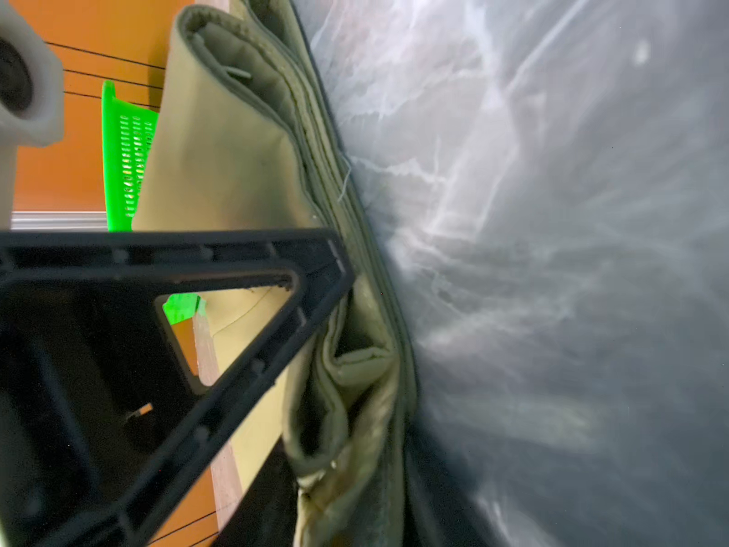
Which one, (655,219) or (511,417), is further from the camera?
(511,417)

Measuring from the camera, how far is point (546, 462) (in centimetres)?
6.4

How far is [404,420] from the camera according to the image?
0.300ft

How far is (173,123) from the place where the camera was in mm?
113

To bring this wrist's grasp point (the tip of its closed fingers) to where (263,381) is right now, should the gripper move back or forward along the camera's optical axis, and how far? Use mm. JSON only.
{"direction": "back", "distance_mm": 31}

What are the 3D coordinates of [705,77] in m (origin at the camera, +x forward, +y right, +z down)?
(0.042, 0.045, -0.024)

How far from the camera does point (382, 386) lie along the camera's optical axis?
0.09 meters

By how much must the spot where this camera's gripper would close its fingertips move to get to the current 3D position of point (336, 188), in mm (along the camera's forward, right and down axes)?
(11, -4, -76)

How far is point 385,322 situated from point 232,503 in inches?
18.26

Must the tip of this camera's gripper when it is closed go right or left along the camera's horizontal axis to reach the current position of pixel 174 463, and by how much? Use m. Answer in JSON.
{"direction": "left", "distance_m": 0.029}

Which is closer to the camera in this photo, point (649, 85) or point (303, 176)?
point (649, 85)

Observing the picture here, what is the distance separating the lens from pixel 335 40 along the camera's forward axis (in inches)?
4.38

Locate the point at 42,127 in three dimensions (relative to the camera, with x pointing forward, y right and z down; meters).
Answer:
(0.093, -0.105, -0.044)

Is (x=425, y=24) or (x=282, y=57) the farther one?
(x=282, y=57)

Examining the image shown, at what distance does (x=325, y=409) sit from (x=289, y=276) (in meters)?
0.04

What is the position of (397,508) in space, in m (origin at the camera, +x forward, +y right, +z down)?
(0.080, 0.008, 0.056)

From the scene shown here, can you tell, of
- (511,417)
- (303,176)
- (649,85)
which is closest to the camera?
(649,85)

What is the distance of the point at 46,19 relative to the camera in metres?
0.34

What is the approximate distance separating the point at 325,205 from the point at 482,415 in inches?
2.93

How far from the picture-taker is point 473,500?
0.08 metres

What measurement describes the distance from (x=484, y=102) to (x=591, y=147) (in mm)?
24

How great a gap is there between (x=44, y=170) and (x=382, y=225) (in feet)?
2.46

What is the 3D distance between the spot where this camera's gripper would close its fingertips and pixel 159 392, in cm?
6.2

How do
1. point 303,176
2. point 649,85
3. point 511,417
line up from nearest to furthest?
1. point 649,85
2. point 511,417
3. point 303,176

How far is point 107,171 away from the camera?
30.7 centimetres

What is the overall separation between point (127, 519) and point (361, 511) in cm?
5.3

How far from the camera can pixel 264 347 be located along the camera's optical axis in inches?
2.63
